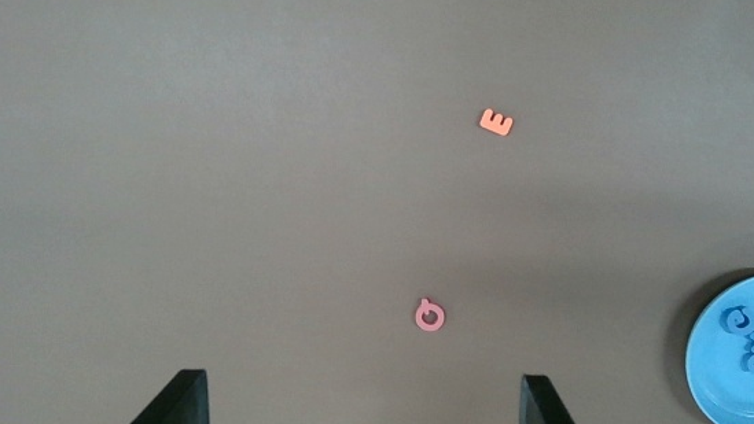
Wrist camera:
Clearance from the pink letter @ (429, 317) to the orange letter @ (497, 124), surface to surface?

20.0 cm.

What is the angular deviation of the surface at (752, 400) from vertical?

88°.

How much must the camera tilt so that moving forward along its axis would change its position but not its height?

80°.

